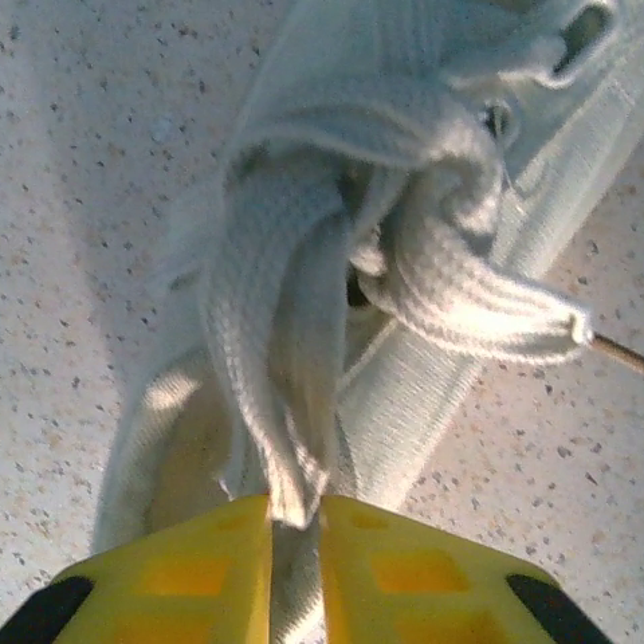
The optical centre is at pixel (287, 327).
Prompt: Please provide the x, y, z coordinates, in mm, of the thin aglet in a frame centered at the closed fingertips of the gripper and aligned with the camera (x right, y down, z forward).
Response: (97, -29, 69)

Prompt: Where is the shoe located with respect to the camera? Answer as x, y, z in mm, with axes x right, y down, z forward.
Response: (20, -26, 75)

